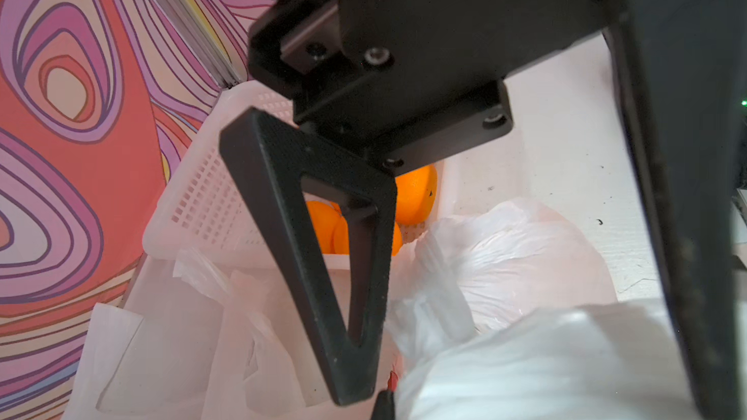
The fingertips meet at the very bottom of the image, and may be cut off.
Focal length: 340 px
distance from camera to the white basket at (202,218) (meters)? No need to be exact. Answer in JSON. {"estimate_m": 0.44}
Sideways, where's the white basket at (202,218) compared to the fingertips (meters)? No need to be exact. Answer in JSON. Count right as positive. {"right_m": -0.25}
